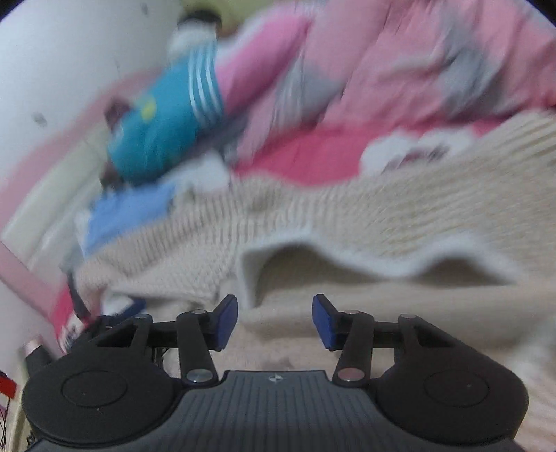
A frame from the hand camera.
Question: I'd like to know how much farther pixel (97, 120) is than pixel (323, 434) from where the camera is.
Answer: 103 centimetres.

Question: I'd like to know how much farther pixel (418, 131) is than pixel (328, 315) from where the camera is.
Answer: 24 centimetres.

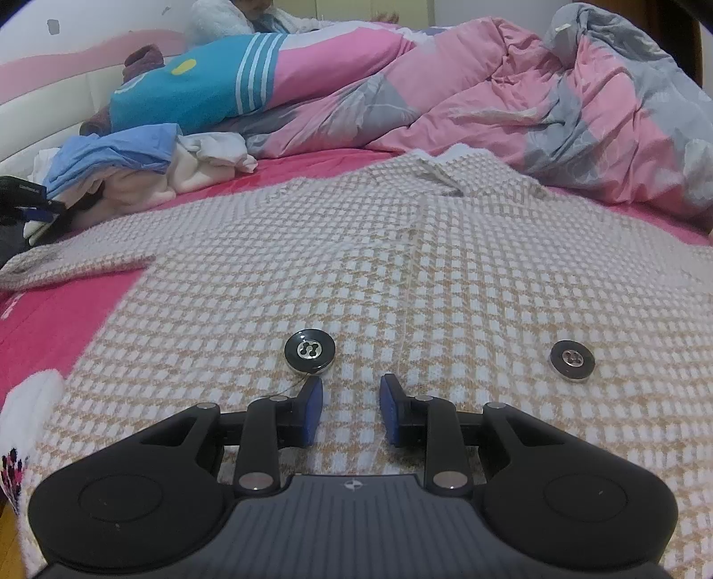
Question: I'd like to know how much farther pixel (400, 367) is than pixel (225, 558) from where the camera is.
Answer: 12 centimetres.

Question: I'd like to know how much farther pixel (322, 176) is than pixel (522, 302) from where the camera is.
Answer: 28 centimetres.

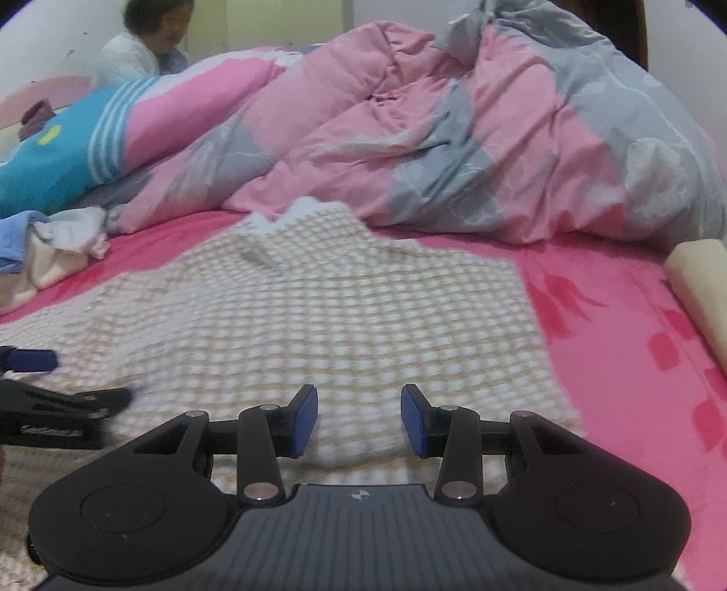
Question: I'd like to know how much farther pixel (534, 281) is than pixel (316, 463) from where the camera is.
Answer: 15 centimetres.

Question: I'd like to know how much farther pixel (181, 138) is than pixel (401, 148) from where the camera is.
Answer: 11 centimetres.

